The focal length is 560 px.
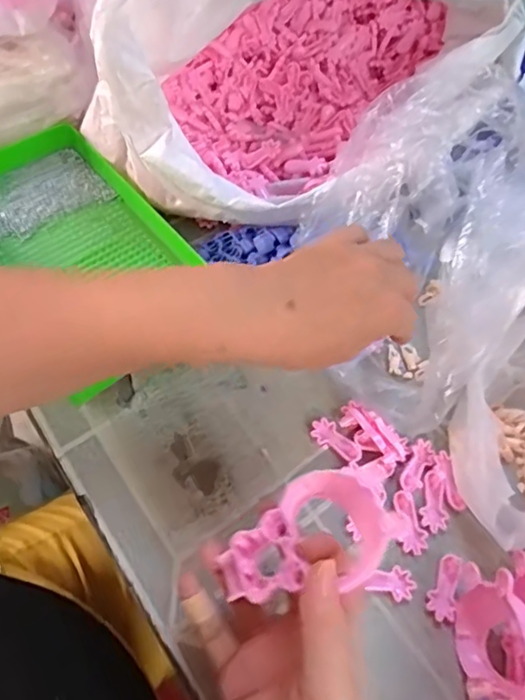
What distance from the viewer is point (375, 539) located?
302 mm

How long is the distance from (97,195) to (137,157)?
0.270ft

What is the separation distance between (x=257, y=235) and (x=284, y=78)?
206 millimetres

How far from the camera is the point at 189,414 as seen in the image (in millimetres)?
428

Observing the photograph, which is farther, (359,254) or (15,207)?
(15,207)

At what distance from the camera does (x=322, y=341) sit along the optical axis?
33.2cm

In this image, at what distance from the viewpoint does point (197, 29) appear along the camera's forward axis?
1.421 ft

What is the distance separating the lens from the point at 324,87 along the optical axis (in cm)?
55.9

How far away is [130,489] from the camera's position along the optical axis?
39.5cm

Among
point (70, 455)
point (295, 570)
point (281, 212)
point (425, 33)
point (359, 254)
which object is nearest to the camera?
point (295, 570)

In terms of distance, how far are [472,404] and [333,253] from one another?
15.2 cm

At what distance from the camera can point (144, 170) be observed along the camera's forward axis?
17.55 inches

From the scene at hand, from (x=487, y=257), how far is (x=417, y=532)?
19.5 cm

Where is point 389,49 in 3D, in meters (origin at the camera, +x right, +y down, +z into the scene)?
(0.139, -0.328, 0.583)

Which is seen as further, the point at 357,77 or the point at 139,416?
the point at 357,77

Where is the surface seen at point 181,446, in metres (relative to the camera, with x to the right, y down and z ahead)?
(-0.059, 0.068, 0.415)

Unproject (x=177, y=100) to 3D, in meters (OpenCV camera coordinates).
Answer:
(-0.082, -0.240, 0.516)

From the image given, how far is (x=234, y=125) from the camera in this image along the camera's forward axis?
545 mm

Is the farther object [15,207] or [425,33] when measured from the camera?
[425,33]

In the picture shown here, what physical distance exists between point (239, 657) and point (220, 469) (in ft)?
0.393

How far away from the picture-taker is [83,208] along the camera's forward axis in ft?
1.621

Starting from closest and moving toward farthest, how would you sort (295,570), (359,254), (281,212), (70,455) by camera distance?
1. (295,570)
2. (359,254)
3. (70,455)
4. (281,212)

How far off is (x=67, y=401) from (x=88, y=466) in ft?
0.160
